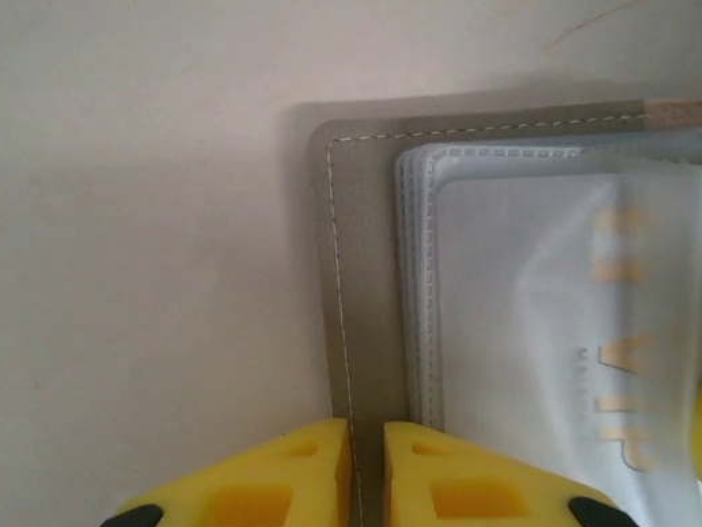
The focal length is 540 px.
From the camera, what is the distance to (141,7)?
0.284 feet

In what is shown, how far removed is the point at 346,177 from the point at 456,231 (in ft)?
0.068

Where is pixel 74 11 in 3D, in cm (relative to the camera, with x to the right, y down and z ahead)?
(-4.5, -4.1, 8.5)

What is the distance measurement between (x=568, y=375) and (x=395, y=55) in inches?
2.54

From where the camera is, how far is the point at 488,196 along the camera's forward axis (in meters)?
0.089

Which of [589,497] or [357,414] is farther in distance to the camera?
[357,414]

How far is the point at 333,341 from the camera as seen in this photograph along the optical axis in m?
0.093

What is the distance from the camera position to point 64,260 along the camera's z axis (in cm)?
8.8

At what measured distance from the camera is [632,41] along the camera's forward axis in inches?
3.84

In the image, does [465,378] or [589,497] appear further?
[465,378]

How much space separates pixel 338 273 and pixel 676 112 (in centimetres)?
6.9

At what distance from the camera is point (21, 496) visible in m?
0.090

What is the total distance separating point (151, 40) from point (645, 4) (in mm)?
90

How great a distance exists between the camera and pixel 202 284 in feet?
0.299

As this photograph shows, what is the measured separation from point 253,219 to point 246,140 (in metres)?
0.013

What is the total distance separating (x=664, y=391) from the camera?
9.7 centimetres

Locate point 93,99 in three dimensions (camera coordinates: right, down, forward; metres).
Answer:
(-0.042, -0.027, 0.087)

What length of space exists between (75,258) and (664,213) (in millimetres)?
102

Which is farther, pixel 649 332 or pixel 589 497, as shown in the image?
pixel 649 332

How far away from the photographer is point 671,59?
99 millimetres

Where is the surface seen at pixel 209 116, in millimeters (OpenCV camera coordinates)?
(-24, -25, 89)
